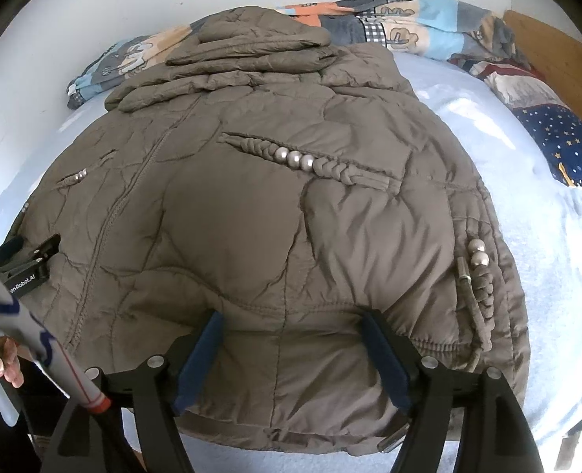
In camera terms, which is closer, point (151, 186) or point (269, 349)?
point (269, 349)

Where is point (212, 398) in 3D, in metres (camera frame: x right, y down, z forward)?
(-0.035, 0.070, 0.084)

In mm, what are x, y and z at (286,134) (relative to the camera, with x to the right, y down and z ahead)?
(-3, -74, 163)

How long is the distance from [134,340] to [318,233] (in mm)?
111

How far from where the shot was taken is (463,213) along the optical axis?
0.122 m

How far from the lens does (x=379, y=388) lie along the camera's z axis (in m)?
0.082

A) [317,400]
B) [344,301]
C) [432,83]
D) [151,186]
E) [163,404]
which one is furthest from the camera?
[432,83]

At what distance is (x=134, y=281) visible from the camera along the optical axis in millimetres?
114

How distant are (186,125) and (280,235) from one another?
161mm

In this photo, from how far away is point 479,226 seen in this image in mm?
117

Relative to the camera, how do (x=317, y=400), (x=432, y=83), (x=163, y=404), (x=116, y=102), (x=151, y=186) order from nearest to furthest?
(x=163, y=404), (x=317, y=400), (x=151, y=186), (x=116, y=102), (x=432, y=83)

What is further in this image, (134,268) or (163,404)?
(134,268)

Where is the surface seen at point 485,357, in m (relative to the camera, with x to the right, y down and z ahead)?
(0.097, 0.058, 0.079)

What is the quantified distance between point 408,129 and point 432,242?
0.367 feet

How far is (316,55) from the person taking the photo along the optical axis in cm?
22.6

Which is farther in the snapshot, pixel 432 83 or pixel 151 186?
pixel 432 83

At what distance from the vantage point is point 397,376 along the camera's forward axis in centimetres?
6.5

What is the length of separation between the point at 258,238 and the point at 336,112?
0.451 ft

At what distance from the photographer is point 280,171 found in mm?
146

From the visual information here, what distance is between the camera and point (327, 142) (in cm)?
15.6

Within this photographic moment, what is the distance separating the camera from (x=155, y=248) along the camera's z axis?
0.123 m

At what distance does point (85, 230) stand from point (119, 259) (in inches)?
2.47

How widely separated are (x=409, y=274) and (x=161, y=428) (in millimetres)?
115
